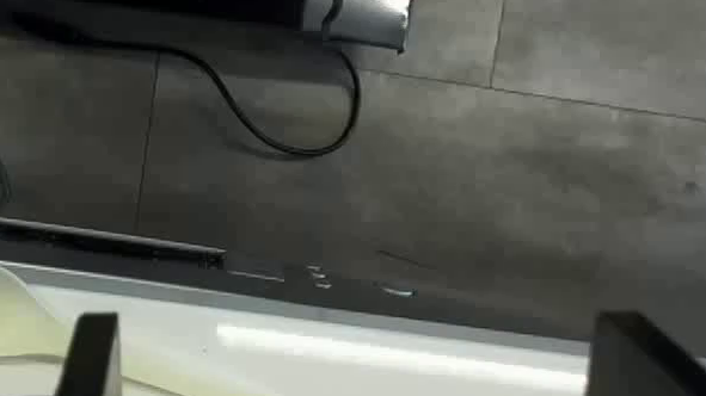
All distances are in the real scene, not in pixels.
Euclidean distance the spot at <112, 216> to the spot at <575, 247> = 2.2 ft.
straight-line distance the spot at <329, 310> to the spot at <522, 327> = 0.3 ft.
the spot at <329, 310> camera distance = 1.2 ft.
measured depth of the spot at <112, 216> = 4.0 ft.
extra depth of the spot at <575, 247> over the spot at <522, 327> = 3.2 ft.
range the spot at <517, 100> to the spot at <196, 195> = 1.6 ft.
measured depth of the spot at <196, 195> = 4.1 ft.
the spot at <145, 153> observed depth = 4.0 ft.
